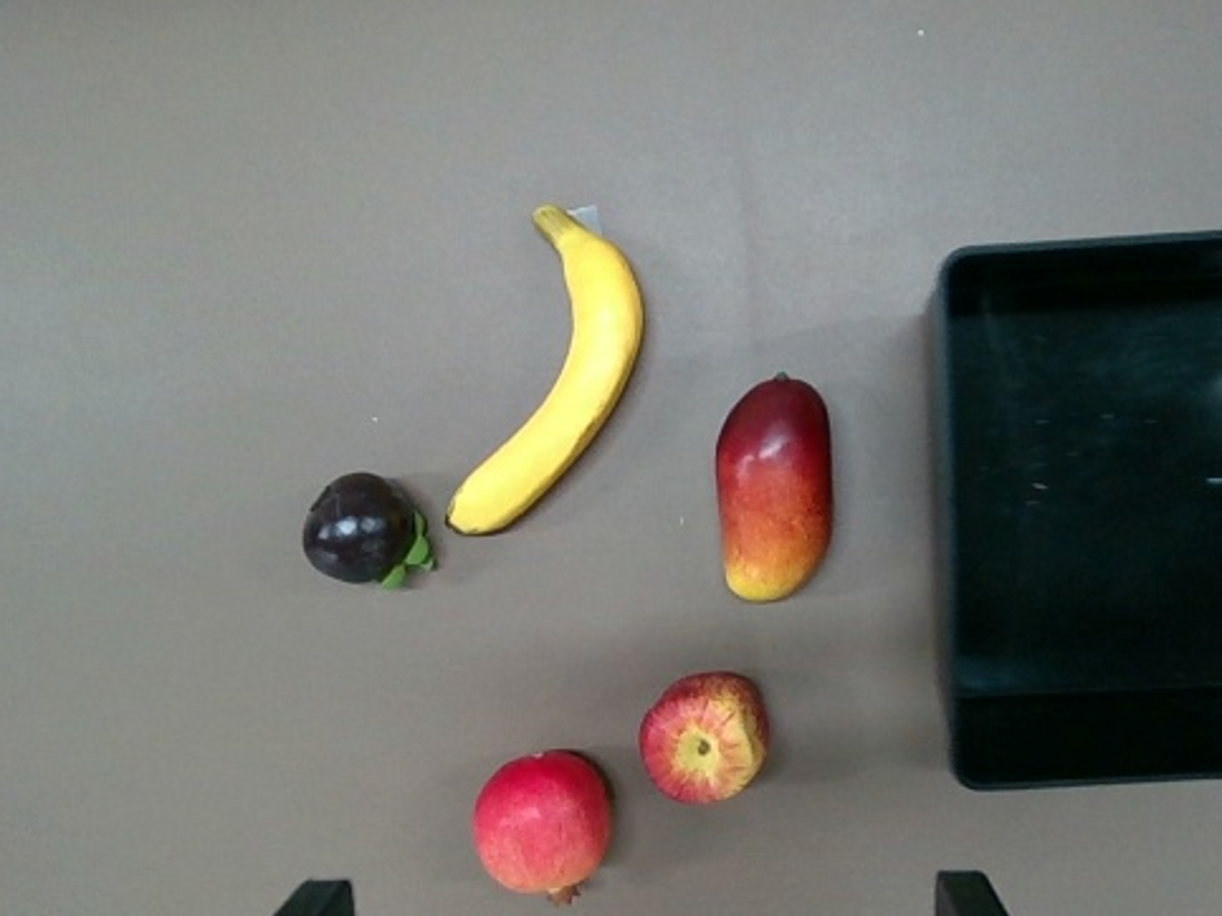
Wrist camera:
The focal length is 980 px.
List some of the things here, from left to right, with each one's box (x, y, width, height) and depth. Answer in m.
- yellow banana: [445, 205, 198, 329]; 0.529 m
- red pomegranate: [473, 749, 139, 157]; 0.538 m
- red yellow apple: [640, 671, 129, 134]; 0.525 m
- red mango: [716, 374, 116, 228]; 0.509 m

